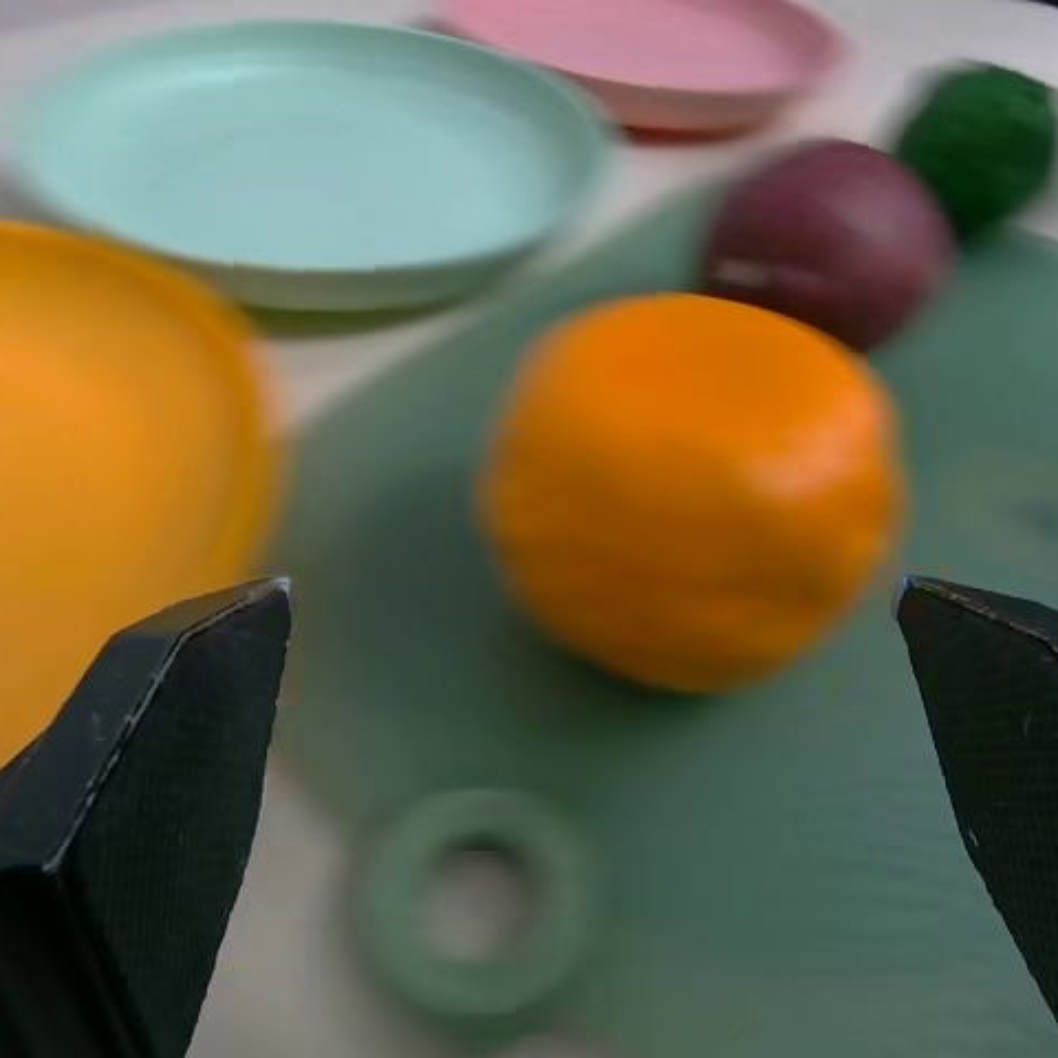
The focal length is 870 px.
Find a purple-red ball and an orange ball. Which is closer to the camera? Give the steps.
Purple-red ball: at (834, 239), depth ~ 20.4 cm
Orange ball: at (695, 486), depth ~ 13.4 cm
Depths: 13.4 < 20.4
Closer to the camera: orange ball
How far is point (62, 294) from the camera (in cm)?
23.2
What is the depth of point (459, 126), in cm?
34.1
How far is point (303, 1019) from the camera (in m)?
0.126
